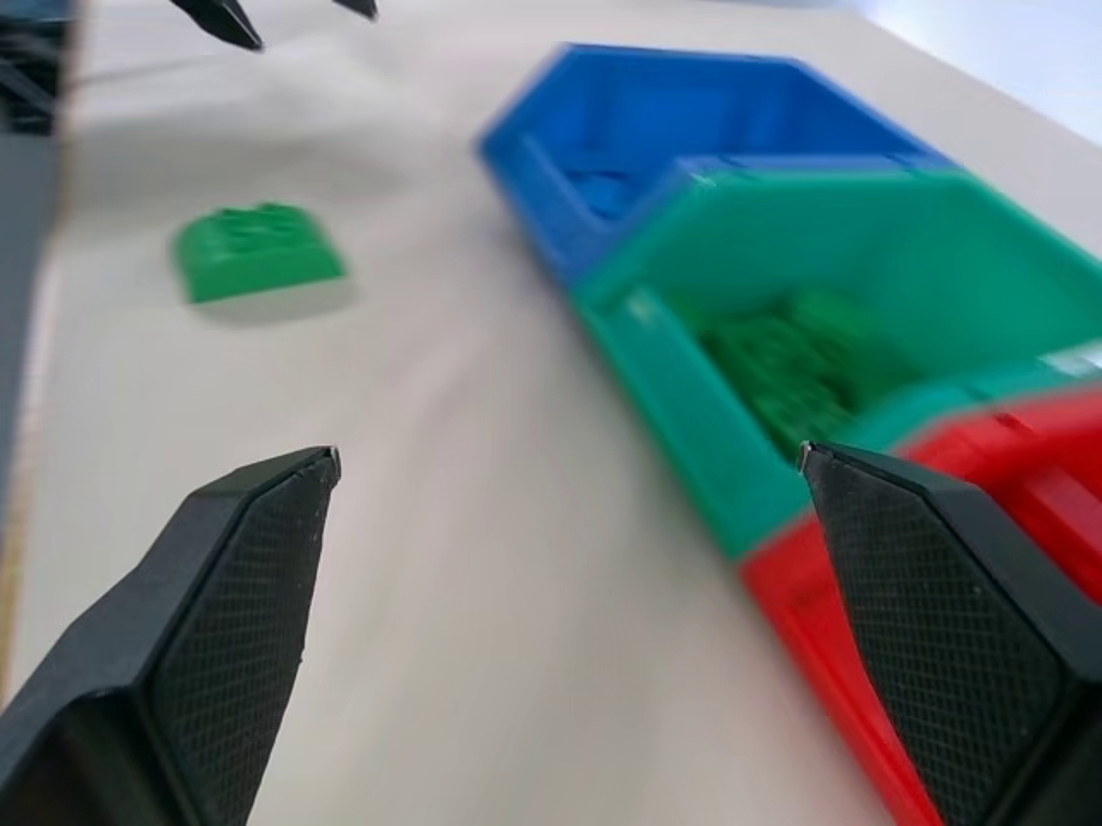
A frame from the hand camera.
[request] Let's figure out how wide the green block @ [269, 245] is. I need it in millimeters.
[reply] 35
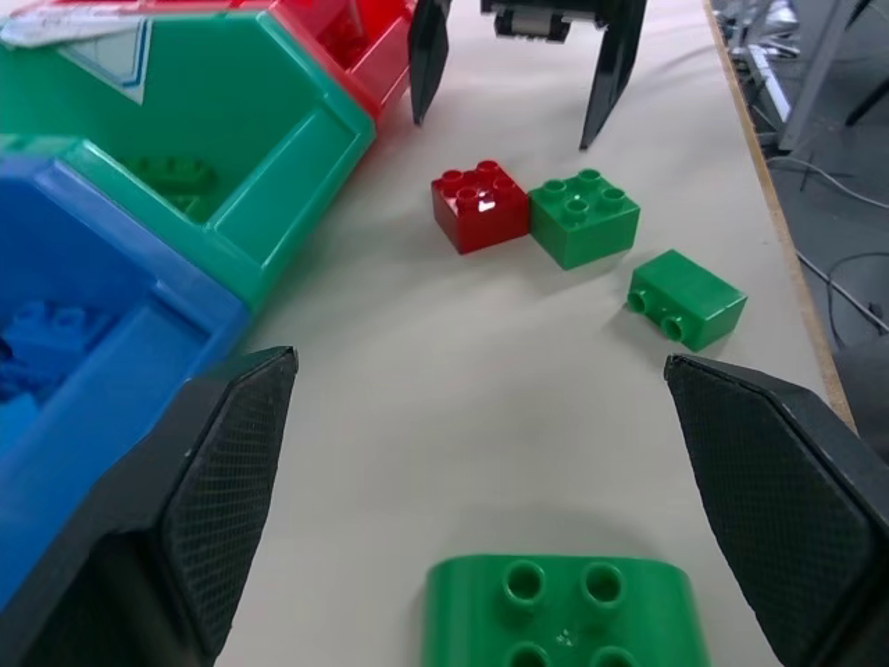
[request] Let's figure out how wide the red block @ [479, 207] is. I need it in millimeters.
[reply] 39
